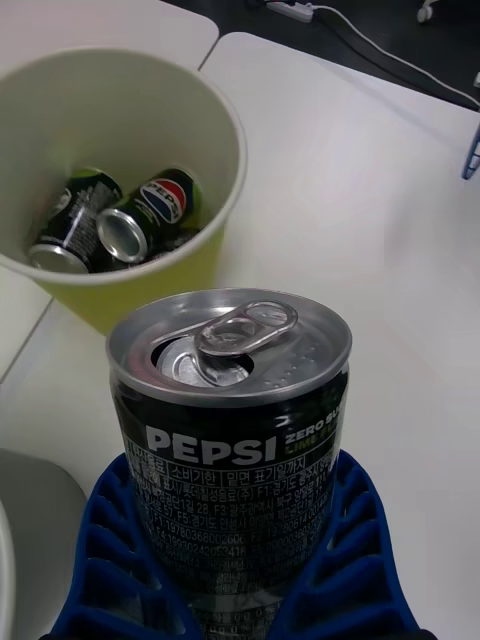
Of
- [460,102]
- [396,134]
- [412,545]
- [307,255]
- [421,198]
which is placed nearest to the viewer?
[412,545]

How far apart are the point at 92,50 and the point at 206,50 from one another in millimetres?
411

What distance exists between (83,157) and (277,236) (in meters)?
0.253

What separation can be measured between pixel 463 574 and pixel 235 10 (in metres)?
2.336

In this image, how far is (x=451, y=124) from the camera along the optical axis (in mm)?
614

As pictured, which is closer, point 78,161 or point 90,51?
point 90,51

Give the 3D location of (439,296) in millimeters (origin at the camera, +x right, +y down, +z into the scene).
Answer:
(260, -33, 507)

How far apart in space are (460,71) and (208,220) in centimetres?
207.5

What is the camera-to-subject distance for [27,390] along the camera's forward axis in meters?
0.433

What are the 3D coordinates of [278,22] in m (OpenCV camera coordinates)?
(0.192, -1.450, 1.882)

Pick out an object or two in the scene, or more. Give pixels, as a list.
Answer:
- can (232, 441)

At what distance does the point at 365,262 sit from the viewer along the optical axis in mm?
517

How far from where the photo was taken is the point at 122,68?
31.5 centimetres

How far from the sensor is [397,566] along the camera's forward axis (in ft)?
1.300

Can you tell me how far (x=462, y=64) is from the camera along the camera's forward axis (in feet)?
6.003

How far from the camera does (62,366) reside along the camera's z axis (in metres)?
0.445

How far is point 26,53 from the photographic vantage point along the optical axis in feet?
1.964
